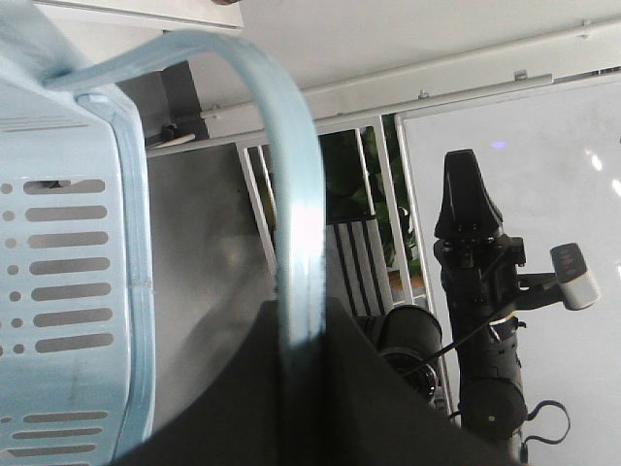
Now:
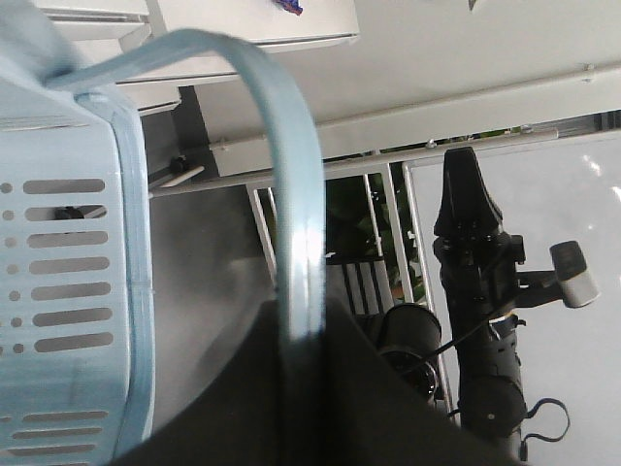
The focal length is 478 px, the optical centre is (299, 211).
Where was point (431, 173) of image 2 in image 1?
[424, 127]
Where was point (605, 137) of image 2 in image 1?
[604, 81]
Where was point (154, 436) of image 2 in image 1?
on the gripper
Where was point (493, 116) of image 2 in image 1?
[488, 76]
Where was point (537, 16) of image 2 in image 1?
out of view
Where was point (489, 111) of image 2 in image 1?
[484, 70]
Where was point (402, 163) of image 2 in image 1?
[394, 115]
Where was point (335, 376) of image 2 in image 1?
on the gripper
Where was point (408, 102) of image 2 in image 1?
[401, 63]
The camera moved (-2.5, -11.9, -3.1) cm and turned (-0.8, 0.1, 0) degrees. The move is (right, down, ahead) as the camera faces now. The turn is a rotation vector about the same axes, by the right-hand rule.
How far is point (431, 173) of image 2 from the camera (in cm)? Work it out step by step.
Match in image 1: (424, 127)
Lens distortion: small
Without the rotation = (424, 127) rotated by (0.8, -0.1, 0) degrees = (423, 120)
Shift in y = 120 − 173 = -53 px
Pixels from centre = 120 − 211 = -91 px
Depth = (focal length × move down − pixels from centre × move ahead) ÷ shift = (478 × (-11.9) − (-91) × (-3.1)) ÷ (-53) = (-5688.2 − 282.1) ÷ (-53) = -5970.3 ÷ (-53) = 112.6 cm
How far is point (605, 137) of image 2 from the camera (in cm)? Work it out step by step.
Match in image 1: (604, 81)
Lens distortion: small
Without the rotation = (604, 81) rotated by (0.8, -0.1, 0) degrees = (604, 74)
Shift in y = 74 − 137 = -63 px
Pixels from centre = 74 − 211 = -137 px
Depth = (focal length × move down − pixels from centre × move ahead) ÷ shift = (478 × (-11.9) − (-137) × (-3.1)) ÷ (-63) = (-5688.2 − 424.7) ÷ (-63) = -6112.9 ÷ (-63) = 97.0 cm
